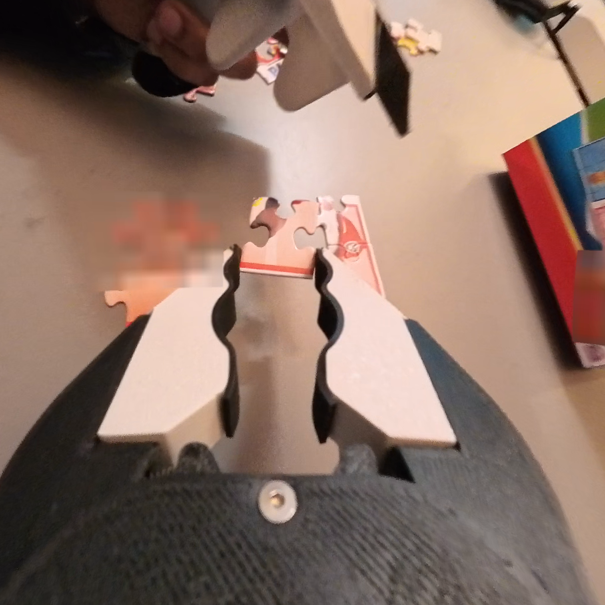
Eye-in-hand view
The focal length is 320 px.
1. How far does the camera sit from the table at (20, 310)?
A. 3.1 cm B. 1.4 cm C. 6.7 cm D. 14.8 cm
D.
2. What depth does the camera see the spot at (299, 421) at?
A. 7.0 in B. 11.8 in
A.
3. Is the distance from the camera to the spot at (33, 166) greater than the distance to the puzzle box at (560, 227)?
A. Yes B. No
B.
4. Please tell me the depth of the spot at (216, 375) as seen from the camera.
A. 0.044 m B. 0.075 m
B.
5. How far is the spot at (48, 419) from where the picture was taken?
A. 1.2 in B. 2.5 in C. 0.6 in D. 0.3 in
B.
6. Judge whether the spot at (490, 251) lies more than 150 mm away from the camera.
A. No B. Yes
B.
